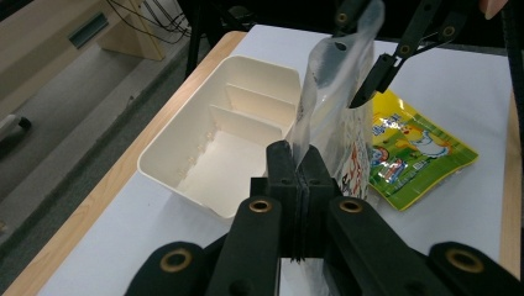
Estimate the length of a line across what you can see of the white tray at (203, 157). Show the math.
Actual size ≈ 23.5 cm
Edge pixels: (181, 194), (270, 64)
Apparent size = √((270 − 181)² + (194 − 64)²) = 158 px
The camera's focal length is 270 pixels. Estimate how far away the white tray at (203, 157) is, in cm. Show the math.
Depth = focal length × actual size ÷ apparent size = 270 × 23.5 ÷ 158 = 40.2 cm
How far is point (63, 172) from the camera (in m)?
1.26
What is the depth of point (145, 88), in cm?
150.8
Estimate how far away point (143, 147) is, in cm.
49.4
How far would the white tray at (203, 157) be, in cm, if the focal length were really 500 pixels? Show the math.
Depth = focal length × actual size ÷ apparent size = 500 × 23.5 ÷ 158 = 74.4 cm
